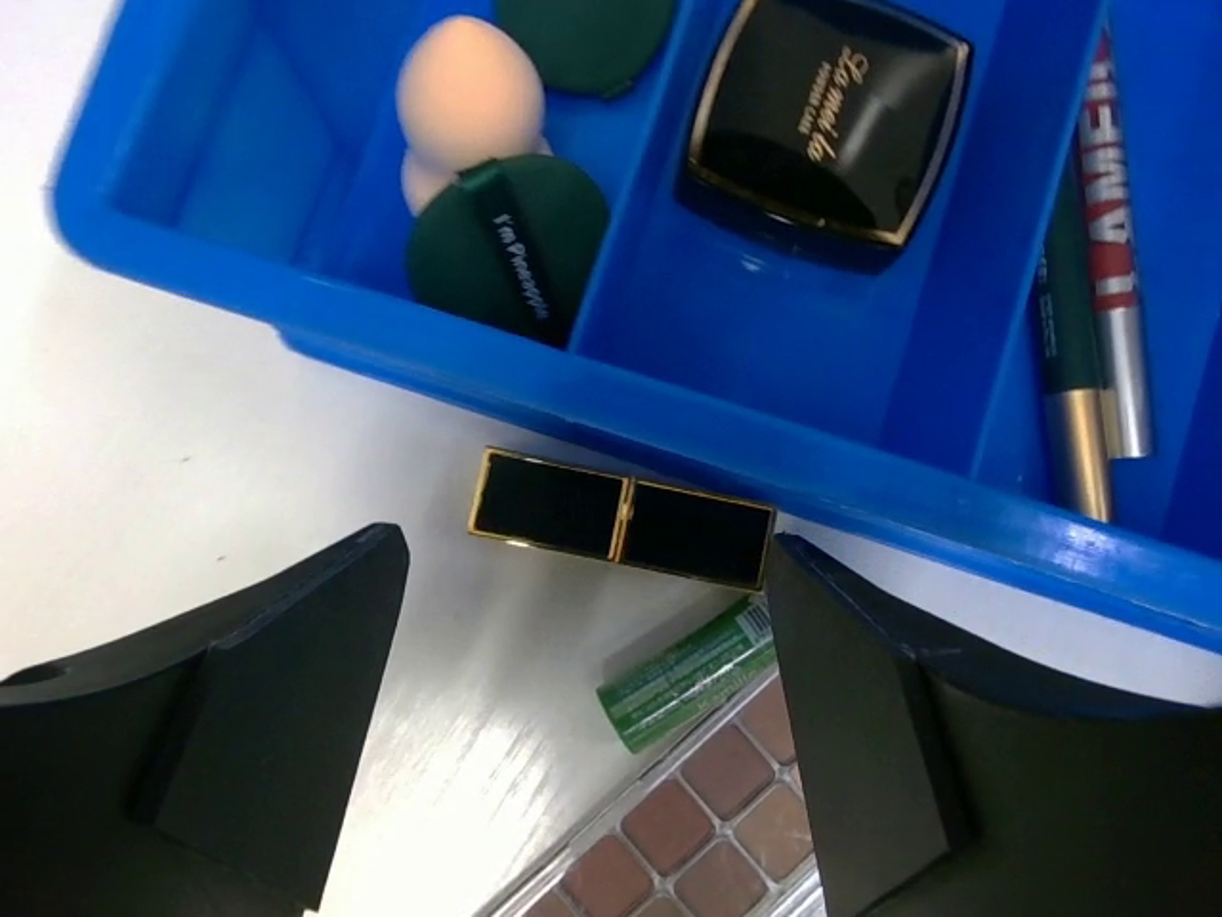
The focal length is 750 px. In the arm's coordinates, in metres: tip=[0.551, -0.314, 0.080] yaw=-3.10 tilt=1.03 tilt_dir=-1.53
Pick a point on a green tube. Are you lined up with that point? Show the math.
Green tube: pixel (690, 671)
Spot straight below the gripper: (587, 555)
Offset right in the picture ~ 0.026 m
Offset up in the picture ~ -0.028 m
Picture right, in the arm's axes = (cos(yaw), sin(yaw)) = (cos(-3.10), sin(-3.10)) = (-0.999, -0.042)
Picture up, in the arm's axes = (-sin(yaw), cos(yaw)) = (0.042, -0.999)
Move = offset right * picture right + offset up * picture up = 0.026 * (-0.999, -0.042) + (-0.028) * (0.042, -0.999) = (-0.027, 0.027) m
New position = tip + move = (0.551, -0.314) + (-0.027, 0.027) = (0.524, -0.287) m
Distance to move = sqrt((-0.027)**2 + 0.027**2) = 0.038 m
Lined up (within 0.02 m)? 0.038 >= 0.02, so no
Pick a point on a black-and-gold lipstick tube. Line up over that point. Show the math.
Black-and-gold lipstick tube: pixel (621, 520)
Spot straight below the gripper: (587, 555)
Offset right in the picture ~ 0.008 m
Offset up in the picture ~ 0.009 m
Picture right, in the arm's axes = (cos(yaw), sin(yaw)) = (cos(-3.10), sin(-3.10)) = (-0.999, -0.042)
Picture up, in the arm's axes = (-sin(yaw), cos(yaw)) = (0.042, -0.999)
Move = offset right * picture right + offset up * picture up = 0.008 * (-0.999, -0.042) + 0.009 * (0.042, -0.999) = (-0.008, -0.009) m
New position = tip + move = (0.551, -0.314) + (-0.008, -0.009) = (0.543, -0.323) m
Distance to move = sqrt((-0.008)**2 + (-0.009)**2) = 0.012 m
Lined up already (within 0.02 m)? 0.012 < 0.02, so yes
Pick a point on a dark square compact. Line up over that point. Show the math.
Dark square compact: pixel (825, 119)
Spot straight below the gripper: (587, 555)
Offset right in the picture ~ 0.062 m
Offset up in the picture ~ 0.113 m
Picture right, in the arm's axes = (cos(yaw), sin(yaw)) = (cos(-3.10), sin(-3.10)) = (-0.999, -0.042)
Picture up, in the arm's axes = (-sin(yaw), cos(yaw)) = (0.042, -0.999)
Move = offset right * picture right + offset up * picture up = 0.062 * (-0.999, -0.042) + 0.113 * (0.042, -0.999) = (-0.057, -0.115) m
New position = tip + move = (0.551, -0.314) + (-0.057, -0.115) = (0.494, -0.429) m
Distance to move = sqrt((-0.057)**2 + (-0.115)**2) = 0.128 m
Lined up already (within 0.02 m)? 0.128 >= 0.02, so no
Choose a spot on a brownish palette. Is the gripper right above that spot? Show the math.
Brownish palette: pixel (697, 841)
Spot straight below the gripper: (587, 555)
Offset right in the picture ~ 0.029 m
Offset up in the picture ~ -0.073 m
Picture right, in the arm's axes = (cos(yaw), sin(yaw)) = (cos(-3.10), sin(-3.10)) = (-0.999, -0.042)
Picture up, in the arm's axes = (-sin(yaw), cos(yaw)) = (0.042, -0.999)
Move = offset right * picture right + offset up * picture up = 0.029 * (-0.999, -0.042) + (-0.073) * (0.042, -0.999) = (-0.032, 0.072) m
New position = tip + move = (0.551, -0.314) + (-0.032, 0.072) = (0.519, -0.242) m
Distance to move = sqrt((-0.032)**2 + 0.072**2) = 0.079 m
Lined up (within 0.02 m)? 0.079 >= 0.02, so no
